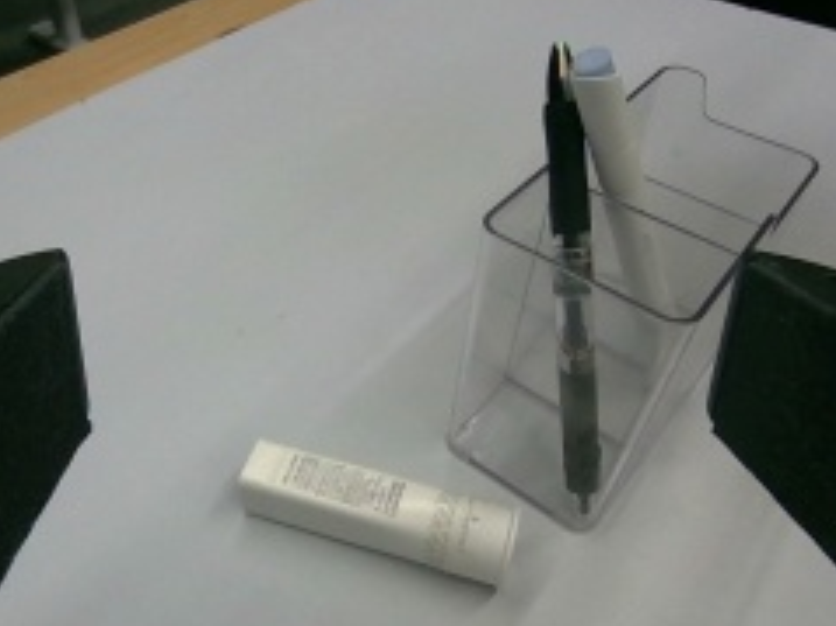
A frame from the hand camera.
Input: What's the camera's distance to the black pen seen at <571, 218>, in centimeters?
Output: 22.2 cm.
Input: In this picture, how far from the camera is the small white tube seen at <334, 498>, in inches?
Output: 9.3 in.
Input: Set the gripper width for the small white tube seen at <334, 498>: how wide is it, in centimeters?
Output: 2.4 cm.
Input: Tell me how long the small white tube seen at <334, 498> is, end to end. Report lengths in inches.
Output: 3.4 in.
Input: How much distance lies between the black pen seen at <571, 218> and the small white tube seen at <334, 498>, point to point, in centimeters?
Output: 11.1 cm.
